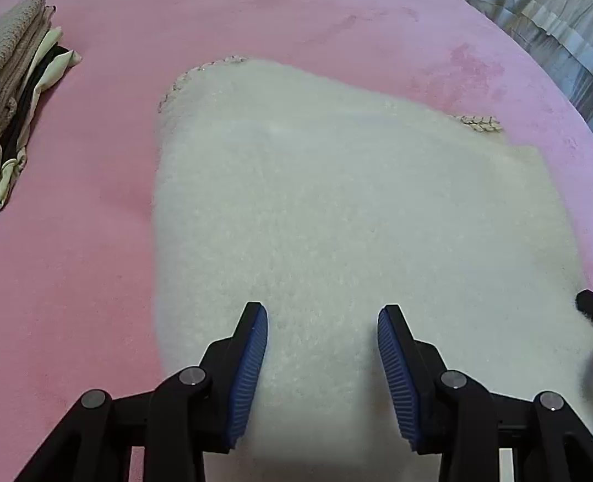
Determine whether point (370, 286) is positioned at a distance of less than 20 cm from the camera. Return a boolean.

True

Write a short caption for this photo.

A robot gripper hovers over a pale, fuzzy cloth spread on a pink surface.

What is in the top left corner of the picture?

A stack of folded fabric

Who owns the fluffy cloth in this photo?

Can't tell from the photo

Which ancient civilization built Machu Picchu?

The Inca

